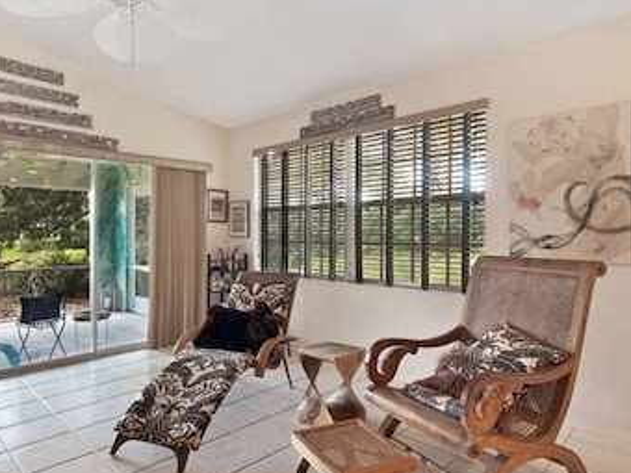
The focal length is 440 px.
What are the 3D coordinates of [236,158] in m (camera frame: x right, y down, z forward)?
(-1.03, -0.97, 5.27)

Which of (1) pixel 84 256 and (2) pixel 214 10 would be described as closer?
(2) pixel 214 10

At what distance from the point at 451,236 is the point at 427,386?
4.69 feet

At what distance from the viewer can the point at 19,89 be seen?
11.5 feet

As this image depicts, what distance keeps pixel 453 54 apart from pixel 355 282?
2.11m

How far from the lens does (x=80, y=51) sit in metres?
3.58

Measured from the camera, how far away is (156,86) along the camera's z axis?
423cm

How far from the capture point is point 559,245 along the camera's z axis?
315 cm

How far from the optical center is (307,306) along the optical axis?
15.3 ft

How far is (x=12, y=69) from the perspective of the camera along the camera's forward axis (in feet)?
11.4

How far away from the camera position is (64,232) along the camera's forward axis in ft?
13.7

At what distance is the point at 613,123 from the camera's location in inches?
117

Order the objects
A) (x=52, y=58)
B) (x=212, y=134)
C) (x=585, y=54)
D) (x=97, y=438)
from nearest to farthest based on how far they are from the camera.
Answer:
(x=97, y=438) → (x=585, y=54) → (x=52, y=58) → (x=212, y=134)

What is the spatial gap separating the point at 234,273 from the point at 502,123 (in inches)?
124

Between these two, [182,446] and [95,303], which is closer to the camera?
[182,446]

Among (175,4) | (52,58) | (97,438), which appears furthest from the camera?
(52,58)

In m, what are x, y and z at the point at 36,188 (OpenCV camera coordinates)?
(-2.82, -0.49, 4.01)

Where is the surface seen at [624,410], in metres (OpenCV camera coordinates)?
(1.86, 1.07, 3.00)

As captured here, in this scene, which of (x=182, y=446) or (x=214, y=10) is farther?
(x=214, y=10)

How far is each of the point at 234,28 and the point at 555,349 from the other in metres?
2.89

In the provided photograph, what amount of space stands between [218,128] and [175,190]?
1002mm

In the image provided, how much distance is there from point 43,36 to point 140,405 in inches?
121

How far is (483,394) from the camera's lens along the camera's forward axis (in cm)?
211
